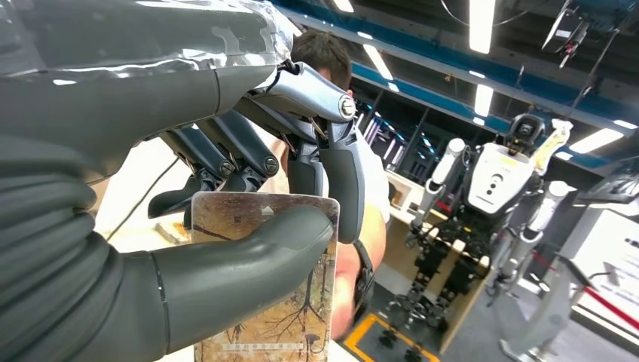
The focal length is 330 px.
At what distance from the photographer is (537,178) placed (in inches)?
68.56

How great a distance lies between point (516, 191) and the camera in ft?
5.719

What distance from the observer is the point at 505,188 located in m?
1.764
